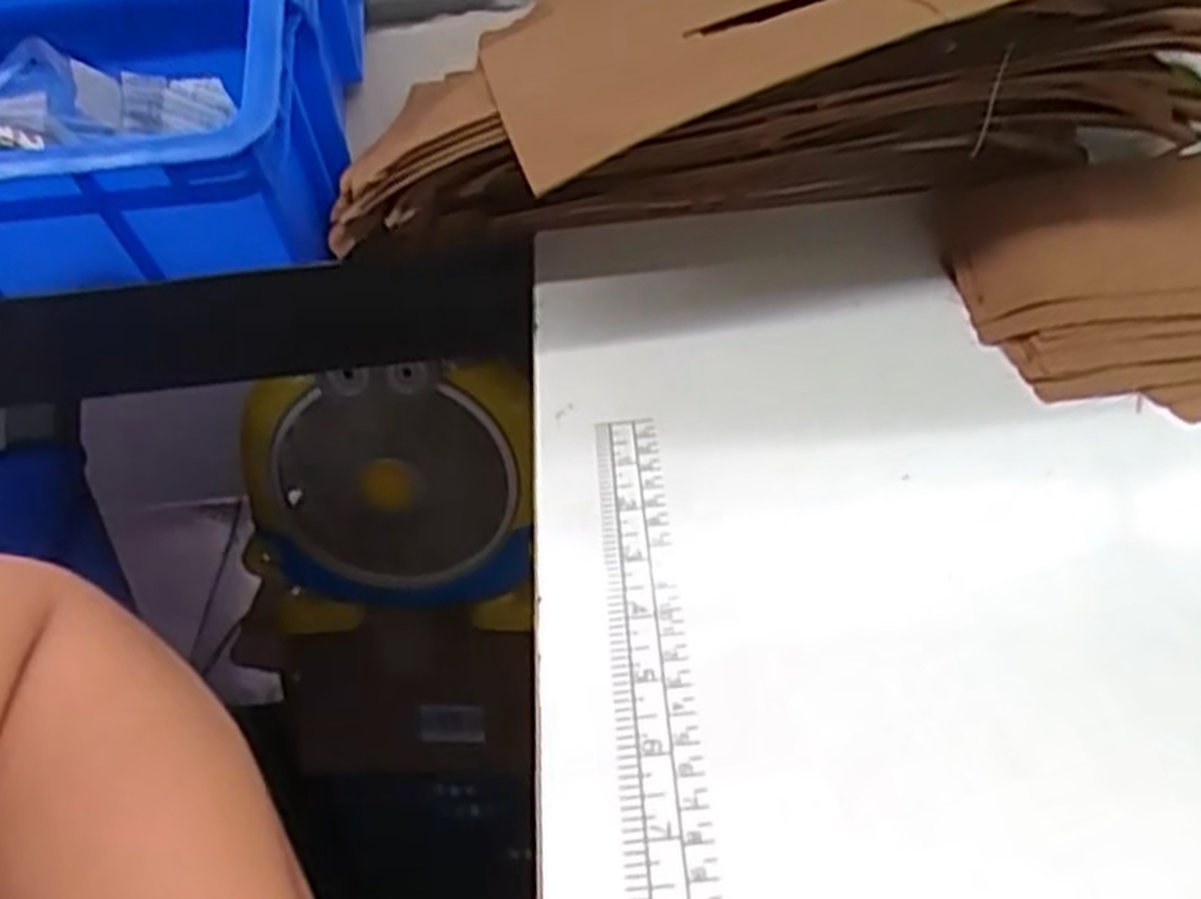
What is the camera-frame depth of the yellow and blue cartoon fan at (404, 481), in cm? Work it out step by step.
Edge pixels: (246, 493), (533, 493)
Real size across the view ≈ 21.5 cm
Size in pixels = 533 − 246 = 287 px
Focal length ≈ 1080 px
Depth = focal length × real size ÷ size in pixels = 1080 × 21.5 ÷ 287 = 80.9 cm
